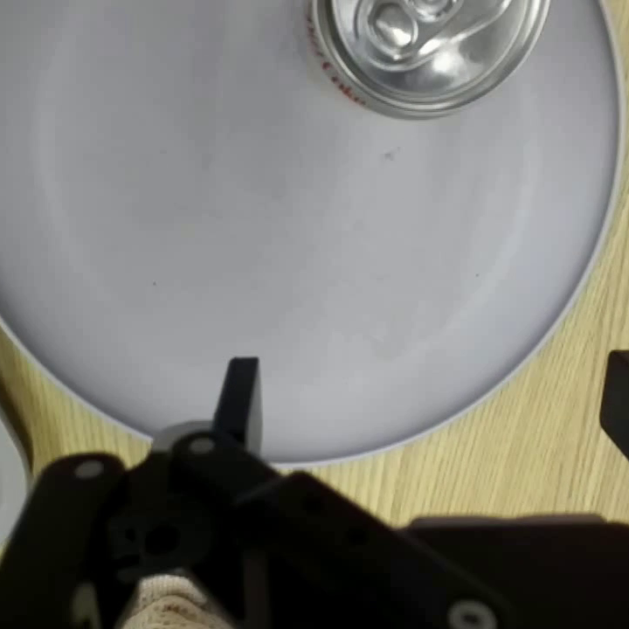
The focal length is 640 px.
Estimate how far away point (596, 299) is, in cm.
28.9
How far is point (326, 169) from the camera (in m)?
0.260
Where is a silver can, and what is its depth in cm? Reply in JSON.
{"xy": [417, 55], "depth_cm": 14.8}
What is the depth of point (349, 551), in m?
0.080
